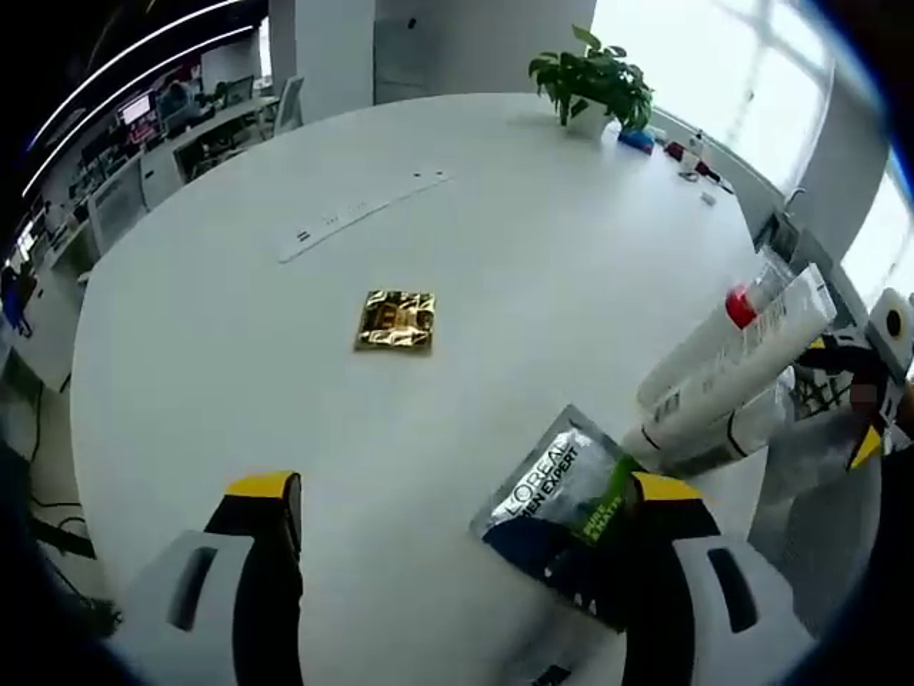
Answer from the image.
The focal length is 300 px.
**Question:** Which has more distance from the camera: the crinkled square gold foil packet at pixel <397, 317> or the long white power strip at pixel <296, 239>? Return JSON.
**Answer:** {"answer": "long white power strip"}

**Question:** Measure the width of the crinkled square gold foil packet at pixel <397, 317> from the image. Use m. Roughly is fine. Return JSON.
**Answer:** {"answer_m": 0.06}

